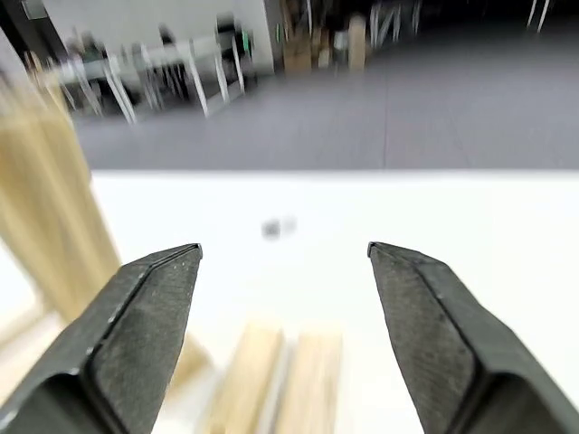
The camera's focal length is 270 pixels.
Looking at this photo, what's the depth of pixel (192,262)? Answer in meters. About 0.096 m.
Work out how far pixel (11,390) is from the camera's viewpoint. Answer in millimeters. Looks like 243 mm.
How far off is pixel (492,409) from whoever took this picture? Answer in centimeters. About 5.2 cm.
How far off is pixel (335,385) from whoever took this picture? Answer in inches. That's 7.8 in.
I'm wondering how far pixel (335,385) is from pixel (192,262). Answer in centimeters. The distance is about 15.7 cm.
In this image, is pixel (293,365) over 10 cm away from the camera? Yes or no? Yes
